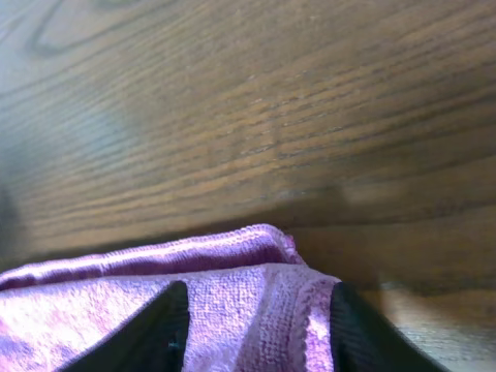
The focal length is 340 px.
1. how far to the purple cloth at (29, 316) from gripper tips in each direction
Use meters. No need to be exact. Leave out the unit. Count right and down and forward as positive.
-0.14, 0.09, 0.08
